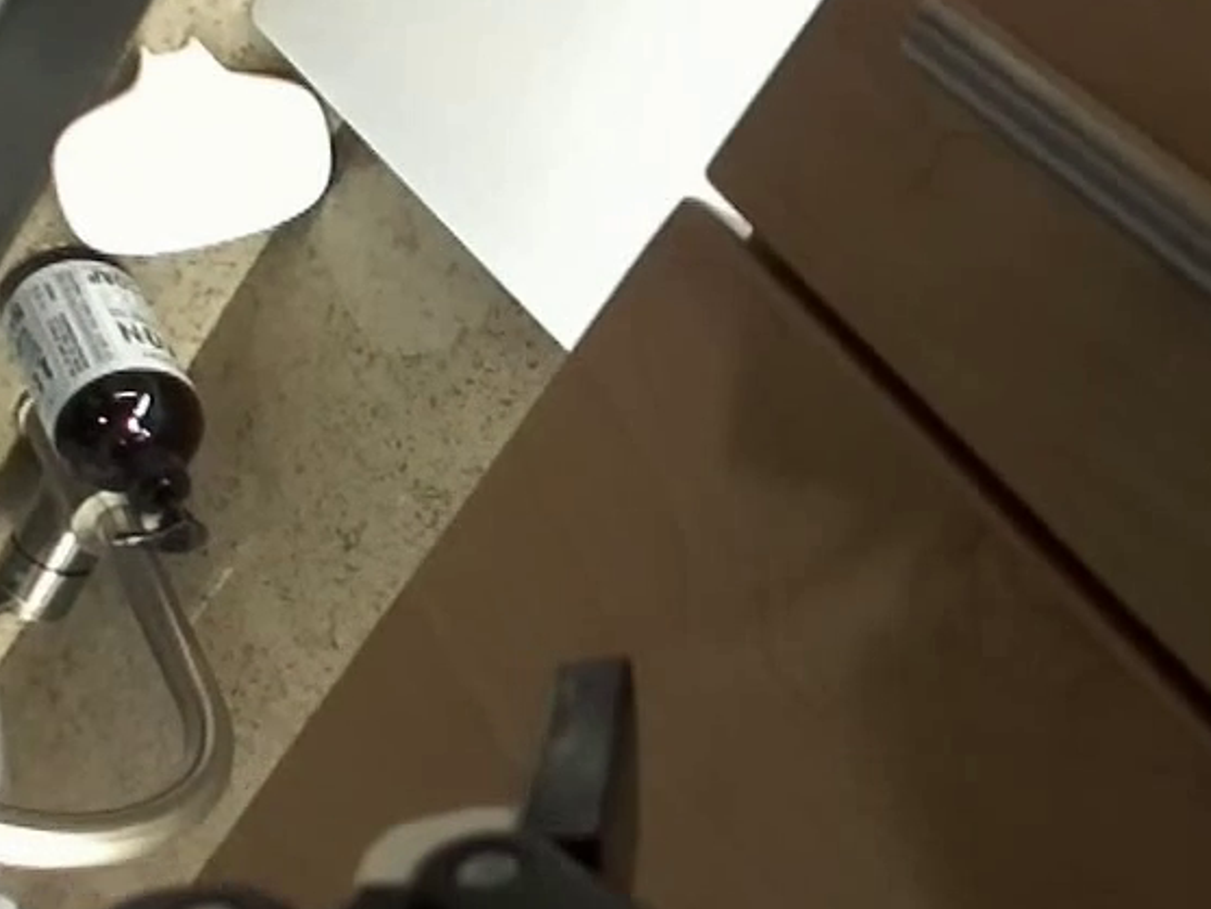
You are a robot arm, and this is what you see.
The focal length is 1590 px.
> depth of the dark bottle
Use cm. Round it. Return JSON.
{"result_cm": 79}
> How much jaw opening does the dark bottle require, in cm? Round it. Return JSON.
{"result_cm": 7}
